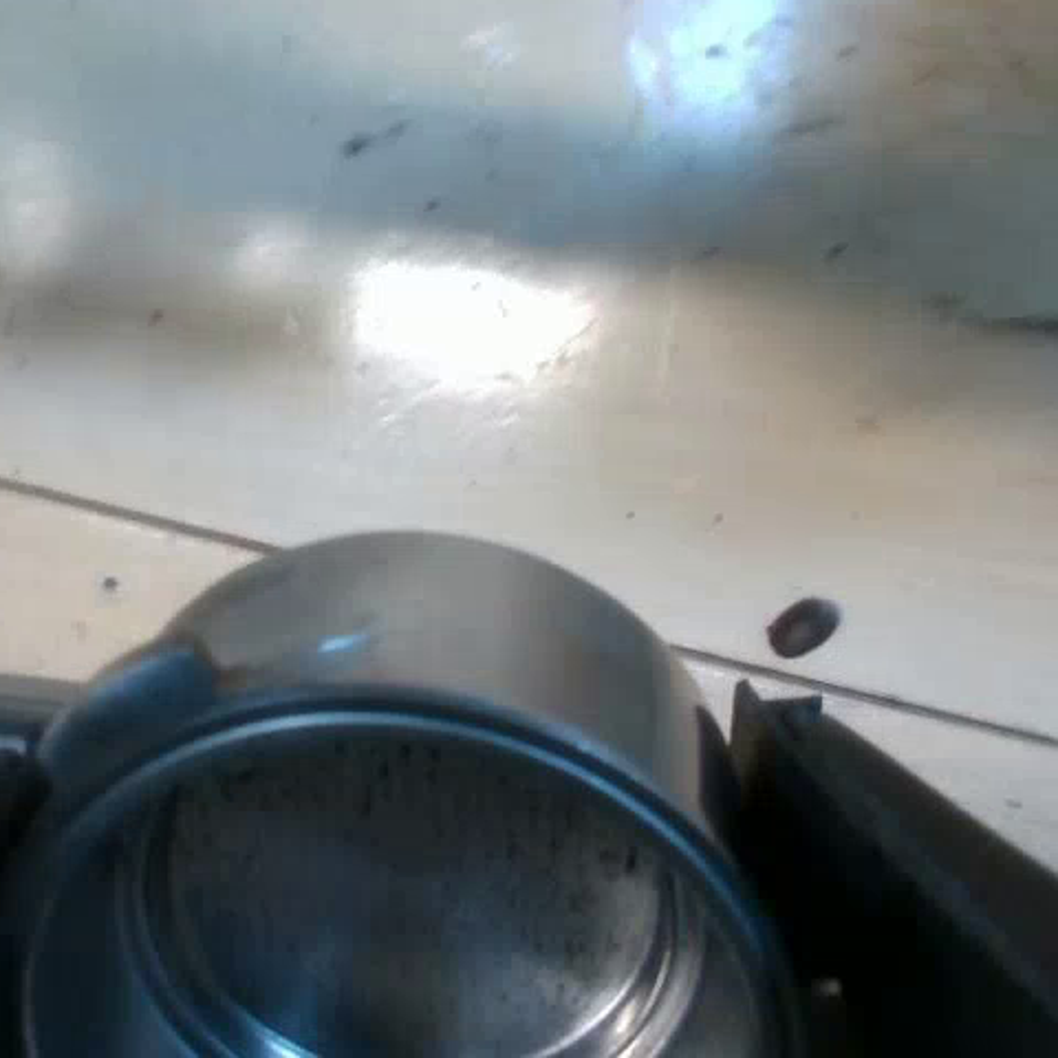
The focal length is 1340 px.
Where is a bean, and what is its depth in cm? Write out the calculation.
Position in the image: (801, 627)
Endpoints: (771, 643), (838, 609)
Apparent span = √((838 − 771)² + (643 − 609)²) = 75 px
Real span ≈ 1.3 cm
Depth = focal length × real span / apparent span = 1340 × 1.3 / 75 = 23.2 cm
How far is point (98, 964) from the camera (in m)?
0.112
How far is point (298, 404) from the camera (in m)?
0.254
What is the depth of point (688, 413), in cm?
22.9
